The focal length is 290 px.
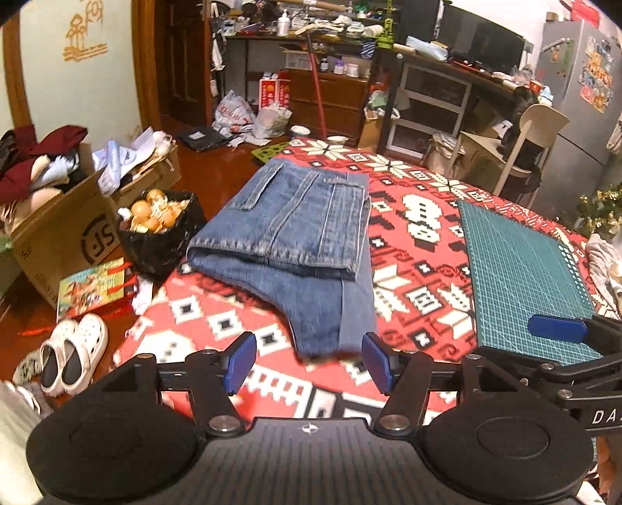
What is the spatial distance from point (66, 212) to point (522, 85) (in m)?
2.290

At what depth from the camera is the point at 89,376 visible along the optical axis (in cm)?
61.1

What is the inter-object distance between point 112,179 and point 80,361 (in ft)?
2.255

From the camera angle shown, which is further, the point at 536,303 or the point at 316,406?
the point at 536,303

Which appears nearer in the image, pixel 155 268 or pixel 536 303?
pixel 536 303

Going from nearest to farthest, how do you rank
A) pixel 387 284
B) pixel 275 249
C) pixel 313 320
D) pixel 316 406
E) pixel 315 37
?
1. pixel 316 406
2. pixel 313 320
3. pixel 275 249
4. pixel 387 284
5. pixel 315 37

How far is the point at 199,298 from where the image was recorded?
0.277 meters

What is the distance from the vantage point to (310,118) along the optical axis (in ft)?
5.456

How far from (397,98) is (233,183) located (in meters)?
1.148

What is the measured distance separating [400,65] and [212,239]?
1502mm

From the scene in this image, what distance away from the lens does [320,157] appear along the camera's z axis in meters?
0.522

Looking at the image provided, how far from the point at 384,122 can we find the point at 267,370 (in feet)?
5.231

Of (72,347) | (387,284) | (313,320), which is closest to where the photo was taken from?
(313,320)

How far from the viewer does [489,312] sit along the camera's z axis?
0.303 metres

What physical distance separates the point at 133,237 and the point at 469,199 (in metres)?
0.869

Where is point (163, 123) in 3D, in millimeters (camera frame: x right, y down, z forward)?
(-1232, -1234, 1962)

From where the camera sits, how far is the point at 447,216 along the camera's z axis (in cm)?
43.6

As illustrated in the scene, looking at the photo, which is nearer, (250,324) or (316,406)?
(316,406)

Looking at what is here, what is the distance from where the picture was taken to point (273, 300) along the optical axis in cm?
26.1

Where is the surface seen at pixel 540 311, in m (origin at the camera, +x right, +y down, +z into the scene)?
(0.326, 0.057, 0.311)

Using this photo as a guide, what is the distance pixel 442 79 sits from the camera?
1.407 metres

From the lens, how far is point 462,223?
1.400 ft

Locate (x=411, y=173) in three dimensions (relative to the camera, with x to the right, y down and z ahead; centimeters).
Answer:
(19.9, -19.5, 52.7)
